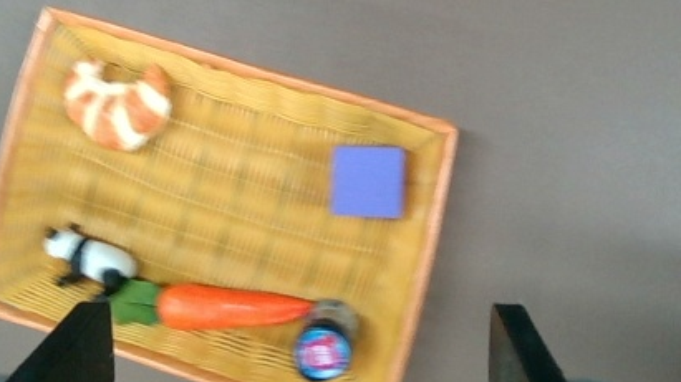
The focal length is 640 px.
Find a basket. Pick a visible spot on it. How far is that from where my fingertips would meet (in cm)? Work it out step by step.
Where the fingertips would meet: at (301, 342), depth ≈ 16.4 cm
Basket: at (221, 204), depth ≈ 62.7 cm
Forward = object depth − fingertip depth = 62.7 − 16.4 = 46.3 cm
Right of the fingertips ≈ -10.7 cm
Down from the fingertips ≈ 4.0 cm
Distance = √(forward² + right² + down²) = √(46.3² + (-10.7)² + 4.0²) = 47.7 cm
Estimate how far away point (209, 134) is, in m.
0.633
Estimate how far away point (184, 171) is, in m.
0.632
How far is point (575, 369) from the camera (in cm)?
60.4
